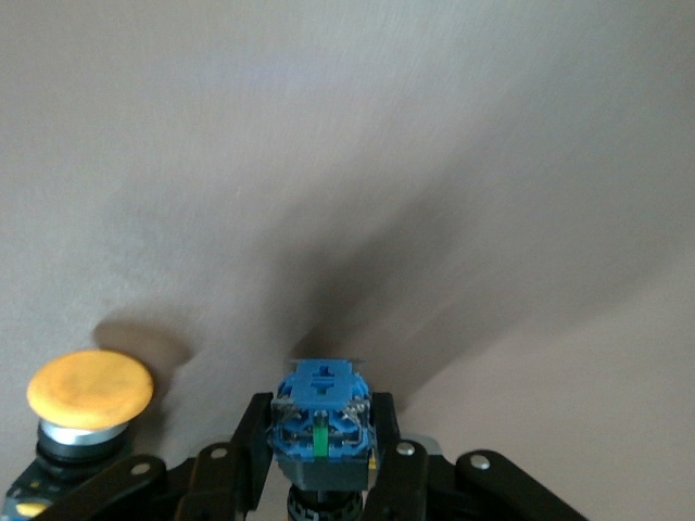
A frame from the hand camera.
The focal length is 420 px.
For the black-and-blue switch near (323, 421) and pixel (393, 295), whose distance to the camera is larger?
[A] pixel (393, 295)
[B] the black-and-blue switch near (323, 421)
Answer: A
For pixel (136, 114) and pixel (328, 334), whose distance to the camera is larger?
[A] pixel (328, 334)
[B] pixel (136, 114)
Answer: A
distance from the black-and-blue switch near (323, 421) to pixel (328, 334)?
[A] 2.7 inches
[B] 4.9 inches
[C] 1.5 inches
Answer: C
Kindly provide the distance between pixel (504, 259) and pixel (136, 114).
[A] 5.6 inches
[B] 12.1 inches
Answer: A
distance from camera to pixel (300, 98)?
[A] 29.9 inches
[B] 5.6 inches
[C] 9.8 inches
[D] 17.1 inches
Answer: B
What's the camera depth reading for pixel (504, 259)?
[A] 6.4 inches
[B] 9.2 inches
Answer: A
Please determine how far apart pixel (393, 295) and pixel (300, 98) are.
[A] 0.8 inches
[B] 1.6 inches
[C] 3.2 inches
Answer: C
